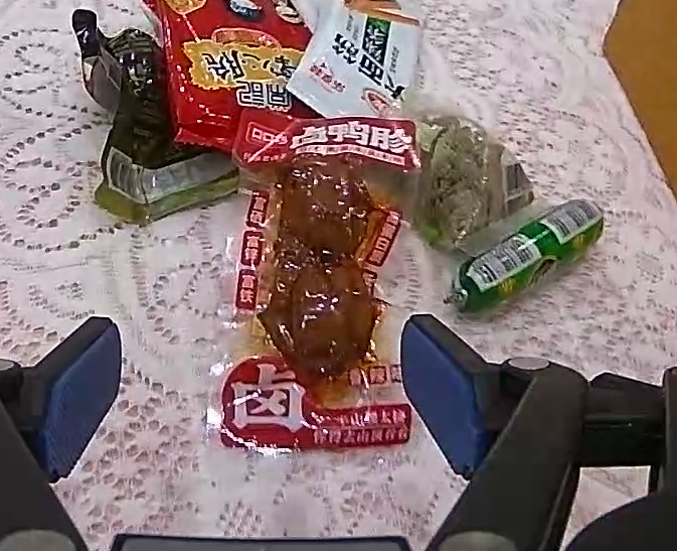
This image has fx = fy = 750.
A string stretched from the point at [405, 510] to the point at [405, 173] would measure 12.2 centimeters.
The distance from the camera to the point at [446, 105] is 35.8 centimeters.
The distance between the lens and the point at [405, 173] is 27.8 centimeters.
The photo places the point at [609, 148] at a depth of 37.1 centimeters.
Of the point at [405, 510] and the point at [672, 281], the one nearer the lens is the point at [405, 510].
The point at [72, 391] lies at roughly 10.9 centimeters from the camera.
